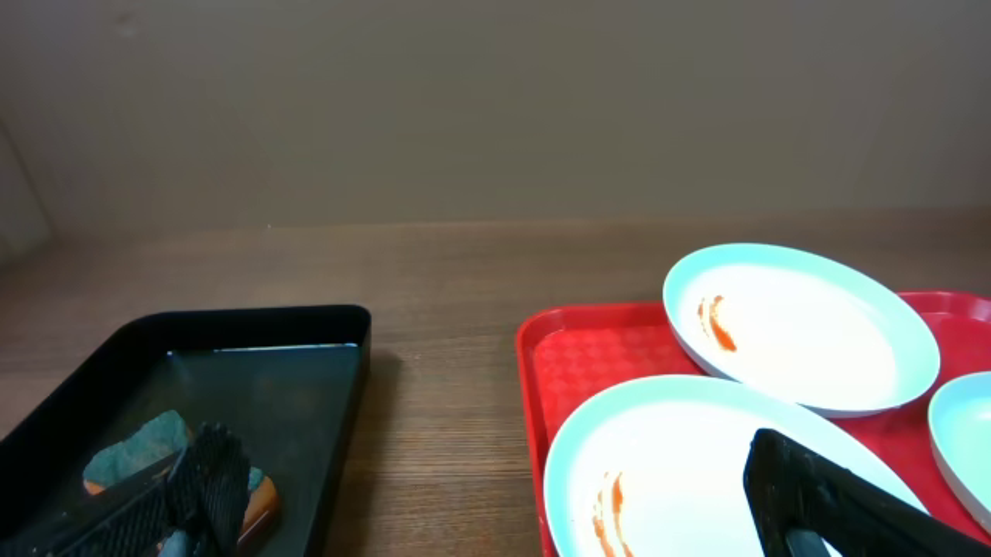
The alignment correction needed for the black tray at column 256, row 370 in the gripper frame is 179mm left and 152mm down.
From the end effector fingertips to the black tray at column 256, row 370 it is 331mm.
